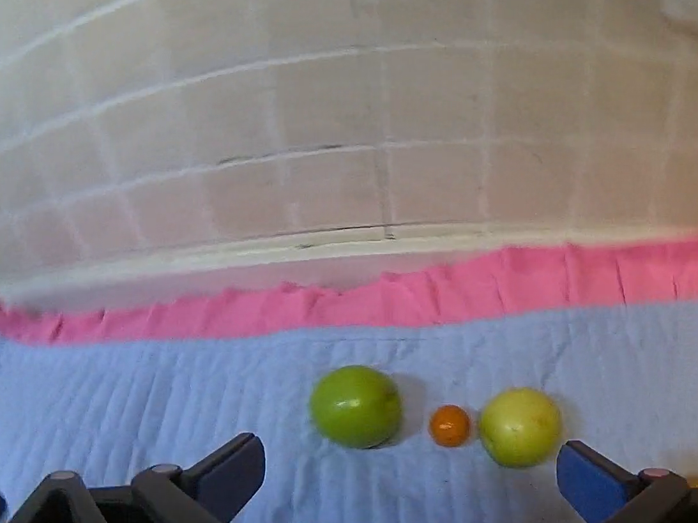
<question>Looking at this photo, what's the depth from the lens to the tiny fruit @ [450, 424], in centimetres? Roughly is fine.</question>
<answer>Estimated at 27 cm.</answer>
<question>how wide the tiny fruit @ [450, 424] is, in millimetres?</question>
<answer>Looks like 24 mm.</answer>
